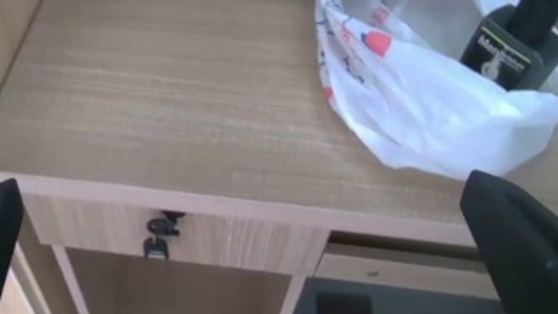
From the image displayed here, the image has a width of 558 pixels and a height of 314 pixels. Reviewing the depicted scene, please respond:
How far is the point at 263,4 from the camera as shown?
0.628 meters

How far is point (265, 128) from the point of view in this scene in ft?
1.699

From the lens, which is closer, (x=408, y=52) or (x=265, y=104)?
(x=408, y=52)

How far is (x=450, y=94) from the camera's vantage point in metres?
0.455

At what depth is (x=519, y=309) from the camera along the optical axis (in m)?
0.118

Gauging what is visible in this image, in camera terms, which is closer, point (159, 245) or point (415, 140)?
point (415, 140)

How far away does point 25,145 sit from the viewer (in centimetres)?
46.6

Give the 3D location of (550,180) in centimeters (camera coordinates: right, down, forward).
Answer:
(22.7, 2.2, 53.0)

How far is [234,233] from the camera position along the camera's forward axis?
0.527 metres

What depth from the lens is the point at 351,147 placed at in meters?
0.519

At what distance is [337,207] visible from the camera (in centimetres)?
47.5

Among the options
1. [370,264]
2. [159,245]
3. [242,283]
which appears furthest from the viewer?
[242,283]

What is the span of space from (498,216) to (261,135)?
1.282ft

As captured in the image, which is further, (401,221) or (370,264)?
(370,264)

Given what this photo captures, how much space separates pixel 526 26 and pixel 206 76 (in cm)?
26.2

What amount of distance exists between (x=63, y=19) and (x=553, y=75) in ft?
1.476

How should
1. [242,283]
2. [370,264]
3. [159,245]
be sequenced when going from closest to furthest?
[159,245]
[370,264]
[242,283]

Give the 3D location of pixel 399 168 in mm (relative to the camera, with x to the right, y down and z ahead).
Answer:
(97, 11, 496)

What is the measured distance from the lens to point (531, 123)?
1.489ft

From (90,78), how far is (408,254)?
343 millimetres

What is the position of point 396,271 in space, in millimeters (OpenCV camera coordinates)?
(113, 113, 577)

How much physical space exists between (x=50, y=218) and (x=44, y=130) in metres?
0.091

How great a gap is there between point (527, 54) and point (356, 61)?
12.6 centimetres
